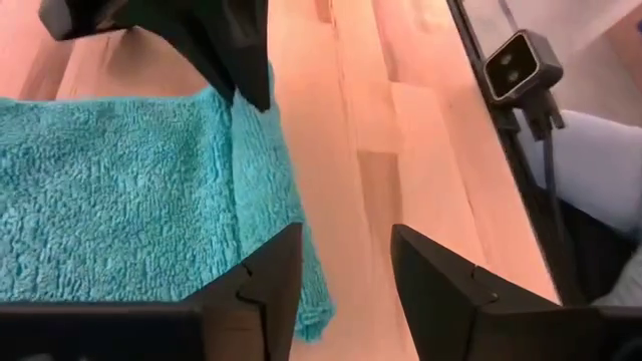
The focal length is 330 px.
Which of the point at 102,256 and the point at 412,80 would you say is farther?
the point at 412,80

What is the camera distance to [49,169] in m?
0.162

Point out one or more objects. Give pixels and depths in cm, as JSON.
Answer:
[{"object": "teal towel", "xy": [121, 201], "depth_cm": 16.5}]

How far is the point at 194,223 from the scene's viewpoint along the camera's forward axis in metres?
0.170

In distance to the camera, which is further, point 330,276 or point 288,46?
point 288,46

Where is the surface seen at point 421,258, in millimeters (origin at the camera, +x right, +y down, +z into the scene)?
(25, 19, 81)

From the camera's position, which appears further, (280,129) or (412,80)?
(412,80)

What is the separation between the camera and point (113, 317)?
34mm

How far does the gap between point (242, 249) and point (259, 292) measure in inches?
4.46

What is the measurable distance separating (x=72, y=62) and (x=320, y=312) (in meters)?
0.207

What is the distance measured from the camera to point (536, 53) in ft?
0.809

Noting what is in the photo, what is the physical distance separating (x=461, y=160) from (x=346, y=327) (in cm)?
15.6

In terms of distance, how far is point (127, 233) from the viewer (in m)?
0.159

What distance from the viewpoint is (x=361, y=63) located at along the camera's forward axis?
269 mm

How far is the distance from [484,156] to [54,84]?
0.974 feet

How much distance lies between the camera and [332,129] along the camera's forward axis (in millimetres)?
228

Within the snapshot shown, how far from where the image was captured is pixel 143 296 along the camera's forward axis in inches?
5.89

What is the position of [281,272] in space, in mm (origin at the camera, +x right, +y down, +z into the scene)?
(-9, 19, 70)
